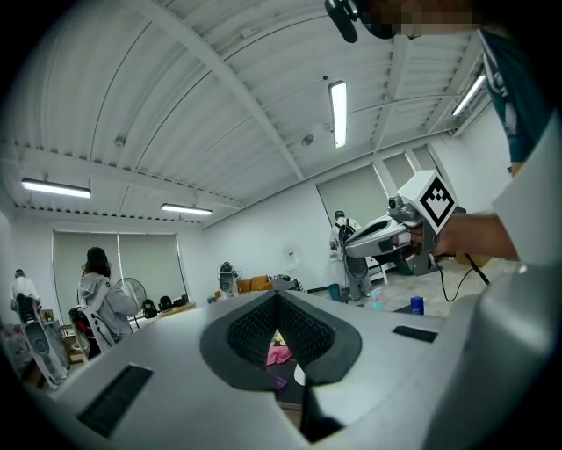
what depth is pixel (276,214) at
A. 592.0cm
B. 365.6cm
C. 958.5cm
B

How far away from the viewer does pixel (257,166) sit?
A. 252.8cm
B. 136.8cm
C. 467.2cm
A

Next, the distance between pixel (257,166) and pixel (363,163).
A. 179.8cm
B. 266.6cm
B

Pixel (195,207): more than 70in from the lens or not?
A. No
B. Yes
B

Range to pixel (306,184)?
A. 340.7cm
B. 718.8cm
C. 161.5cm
A

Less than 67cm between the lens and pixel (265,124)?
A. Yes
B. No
B

